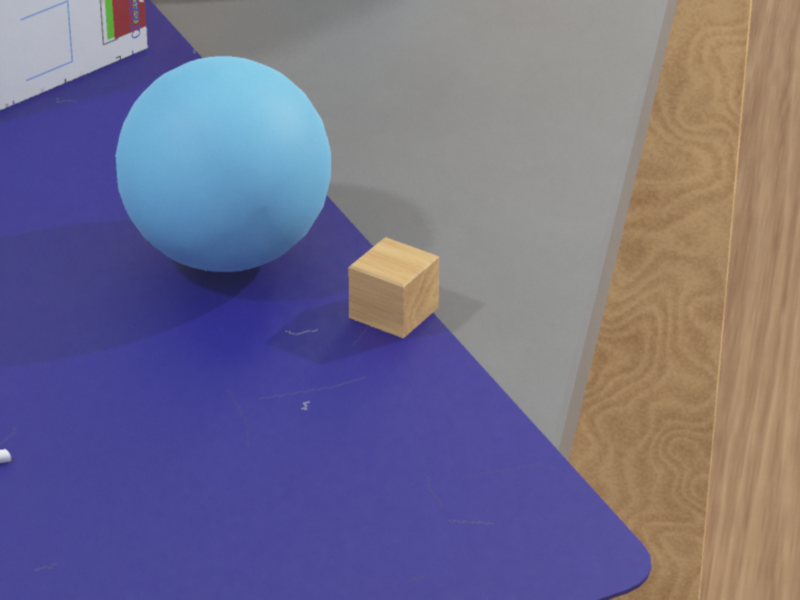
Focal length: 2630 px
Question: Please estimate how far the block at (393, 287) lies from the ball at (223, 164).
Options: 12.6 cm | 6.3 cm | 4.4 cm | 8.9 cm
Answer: 6.3 cm

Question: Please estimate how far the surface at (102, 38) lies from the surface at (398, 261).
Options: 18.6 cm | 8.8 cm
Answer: 18.6 cm

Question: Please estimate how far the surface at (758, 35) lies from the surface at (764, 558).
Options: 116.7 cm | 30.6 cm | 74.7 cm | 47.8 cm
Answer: 74.7 cm

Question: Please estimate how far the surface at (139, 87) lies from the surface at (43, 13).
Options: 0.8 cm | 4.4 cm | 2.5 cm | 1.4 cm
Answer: 4.4 cm

